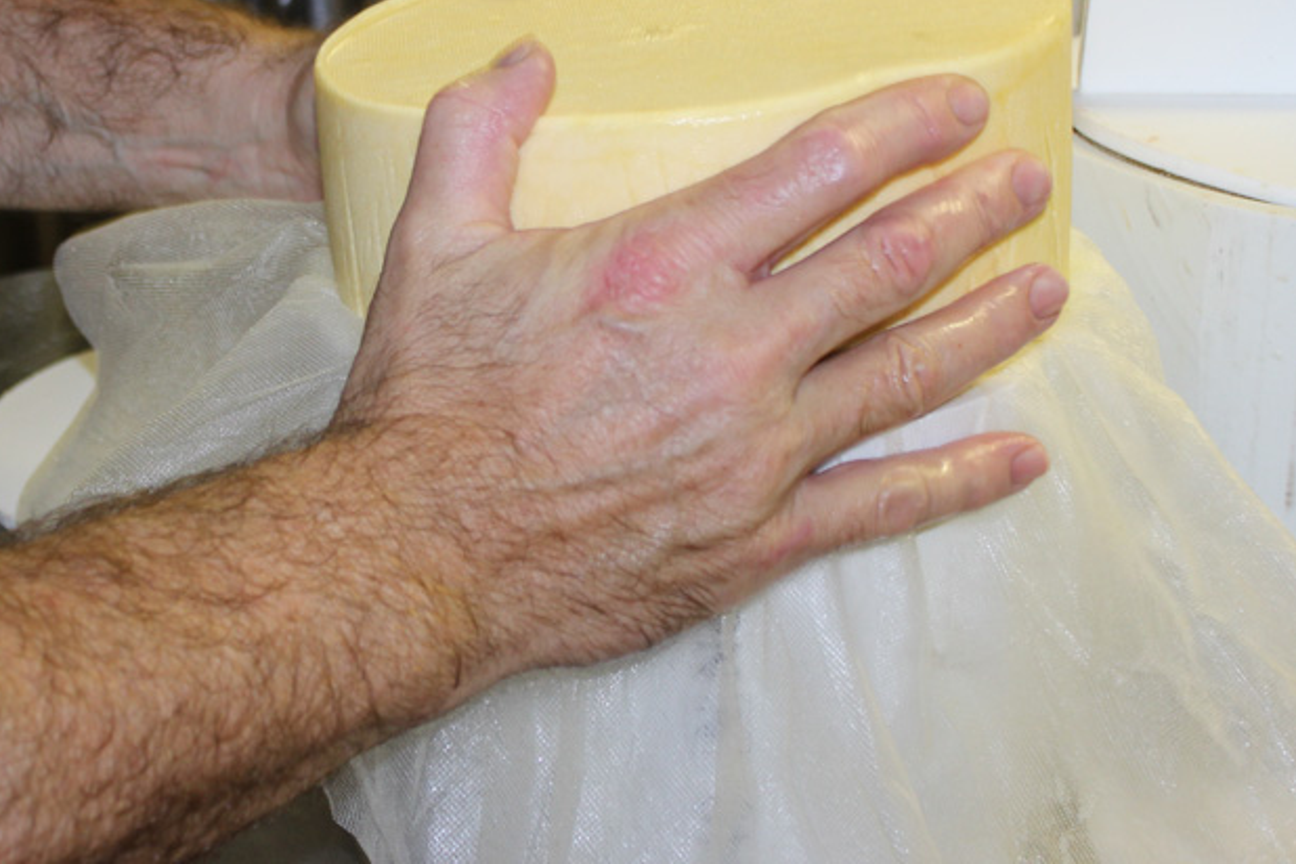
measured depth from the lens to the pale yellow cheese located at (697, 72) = 0.755 m
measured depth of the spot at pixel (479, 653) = 0.737 m
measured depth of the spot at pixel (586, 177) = 0.748 m
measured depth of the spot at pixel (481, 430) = 0.742 m
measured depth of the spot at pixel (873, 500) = 0.745 m
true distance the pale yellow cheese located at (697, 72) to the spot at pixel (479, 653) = 0.164 m
